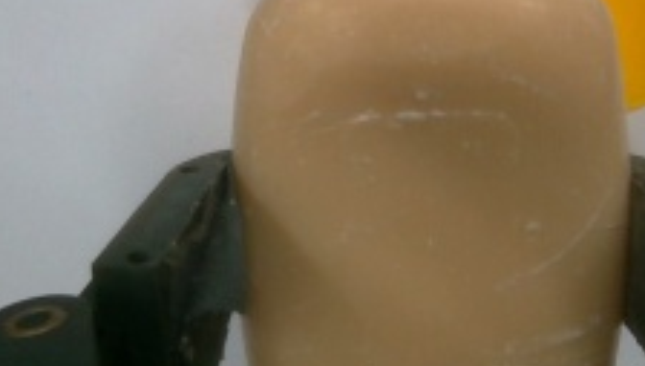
[request] How far from the camera would you say the tan block @ (433,208) is in cm? Round it. Write numbers in words.
[reply] Eight centimetres.
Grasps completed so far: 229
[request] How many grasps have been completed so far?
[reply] A total of 229 grasps have been completed so far.
[request] Quick sanity check: the surface at (277,96) more than 20 centimetres out from the camera? True or false?
[reply] False.
[request] how far between the surface at (413,263) and the surface at (277,96)
I need it in cm. Round it. Write numbers in words.
[reply] Three centimetres.
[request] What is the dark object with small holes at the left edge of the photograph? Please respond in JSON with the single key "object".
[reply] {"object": "gripper jaw"}
[request] What's the length of the vector from the surface at (583,53) to the tan block @ (433,208) in cm? Round it. Write numbers in words.
[reply] Three centimetres.
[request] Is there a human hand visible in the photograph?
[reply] No, there is not.
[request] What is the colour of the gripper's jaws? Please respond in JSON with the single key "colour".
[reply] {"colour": "black"}
